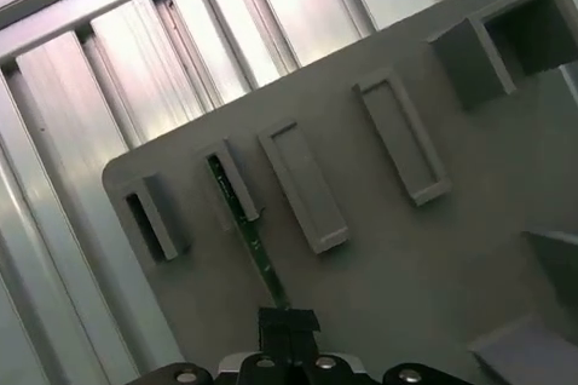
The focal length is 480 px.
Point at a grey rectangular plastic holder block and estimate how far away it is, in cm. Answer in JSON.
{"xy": [381, 91], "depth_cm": 20.5}
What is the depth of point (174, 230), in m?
0.203
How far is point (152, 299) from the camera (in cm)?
22.0
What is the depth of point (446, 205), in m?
0.211
